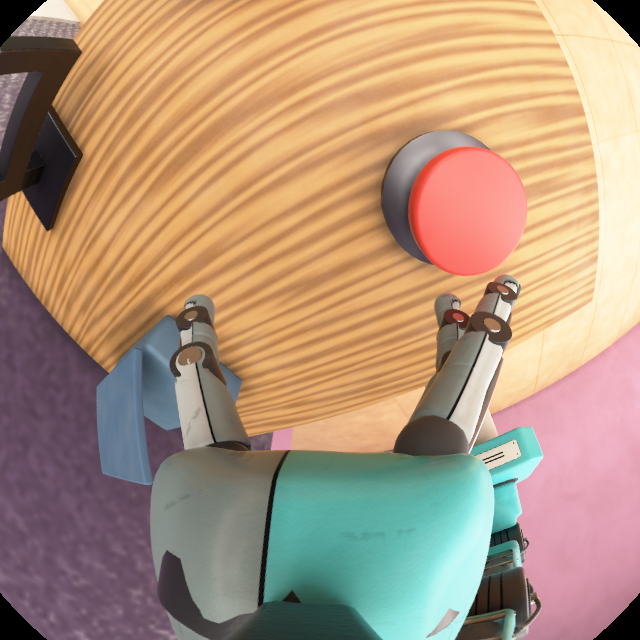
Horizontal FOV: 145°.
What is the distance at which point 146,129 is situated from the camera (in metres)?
0.131

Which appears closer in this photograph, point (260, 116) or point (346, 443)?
point (260, 116)

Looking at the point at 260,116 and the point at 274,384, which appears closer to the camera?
the point at 260,116

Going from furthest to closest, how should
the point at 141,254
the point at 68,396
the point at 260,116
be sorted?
the point at 68,396 → the point at 141,254 → the point at 260,116

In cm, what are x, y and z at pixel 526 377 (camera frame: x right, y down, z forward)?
(170.4, 47.4, 156.8)

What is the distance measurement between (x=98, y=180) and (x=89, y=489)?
43.0cm

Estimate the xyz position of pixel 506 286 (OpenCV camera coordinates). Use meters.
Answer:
(0.075, -0.014, 0.082)

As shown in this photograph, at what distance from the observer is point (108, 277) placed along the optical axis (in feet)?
0.722

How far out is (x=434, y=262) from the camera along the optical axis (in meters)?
0.152

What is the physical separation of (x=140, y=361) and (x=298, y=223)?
190 millimetres

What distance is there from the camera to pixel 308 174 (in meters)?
0.164

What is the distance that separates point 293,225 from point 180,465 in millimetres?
183

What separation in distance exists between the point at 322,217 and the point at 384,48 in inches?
5.70

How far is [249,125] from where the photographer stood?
0.457ft

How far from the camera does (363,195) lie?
17.2 centimetres

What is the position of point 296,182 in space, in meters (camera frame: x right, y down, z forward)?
(-0.017, -0.102, 0.168)

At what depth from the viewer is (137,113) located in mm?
119

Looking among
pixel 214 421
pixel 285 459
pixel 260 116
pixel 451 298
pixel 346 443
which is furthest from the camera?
pixel 346 443

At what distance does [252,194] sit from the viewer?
17.4 cm

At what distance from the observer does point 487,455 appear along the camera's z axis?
0.370 meters

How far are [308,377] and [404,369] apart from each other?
117 mm

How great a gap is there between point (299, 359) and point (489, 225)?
229 mm

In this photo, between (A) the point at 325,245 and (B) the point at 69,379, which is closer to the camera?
(A) the point at 325,245
